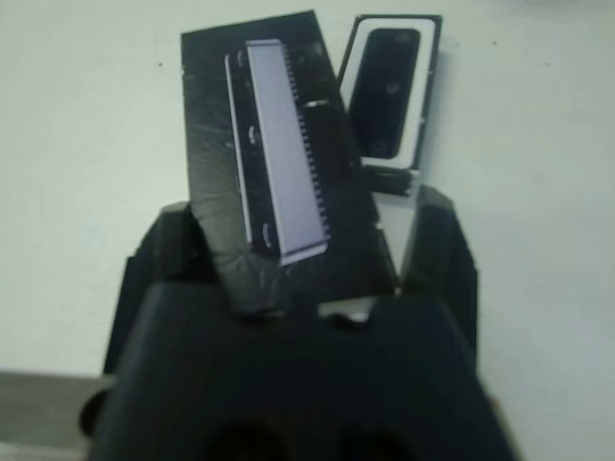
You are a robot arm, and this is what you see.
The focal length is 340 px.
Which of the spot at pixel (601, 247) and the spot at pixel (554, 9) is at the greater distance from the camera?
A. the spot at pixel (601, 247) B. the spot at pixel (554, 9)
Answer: B
